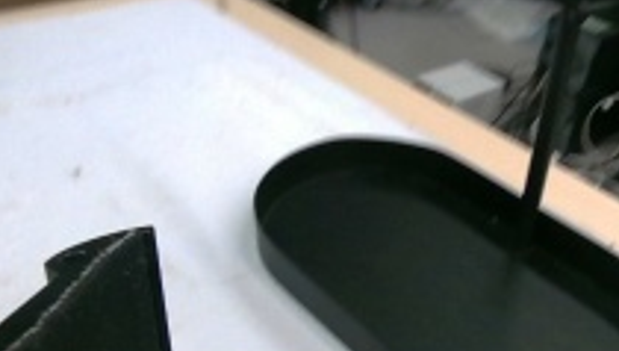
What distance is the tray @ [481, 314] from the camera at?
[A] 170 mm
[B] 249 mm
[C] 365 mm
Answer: C
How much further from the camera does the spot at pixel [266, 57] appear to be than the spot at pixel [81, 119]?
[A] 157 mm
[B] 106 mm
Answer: B
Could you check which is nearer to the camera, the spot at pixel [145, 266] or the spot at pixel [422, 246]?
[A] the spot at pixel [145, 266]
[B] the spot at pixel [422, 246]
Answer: A
